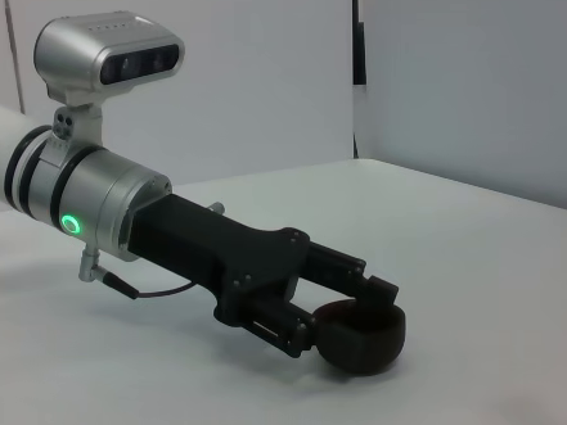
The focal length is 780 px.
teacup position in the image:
(361, 340)
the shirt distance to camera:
Shirt not visible
